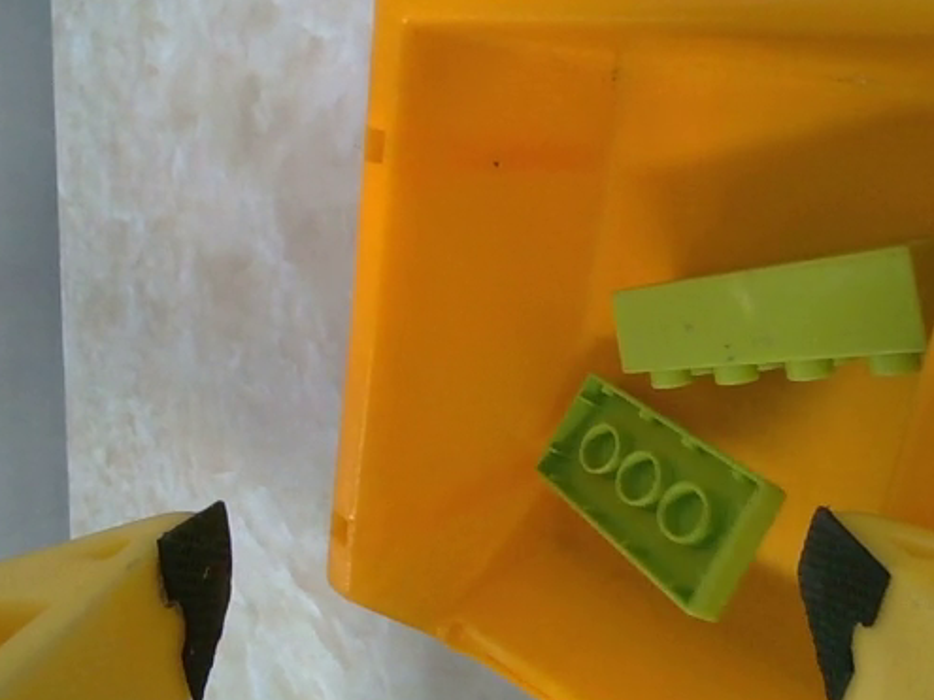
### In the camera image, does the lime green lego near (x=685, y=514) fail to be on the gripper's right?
no

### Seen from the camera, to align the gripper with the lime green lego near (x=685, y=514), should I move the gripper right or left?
right

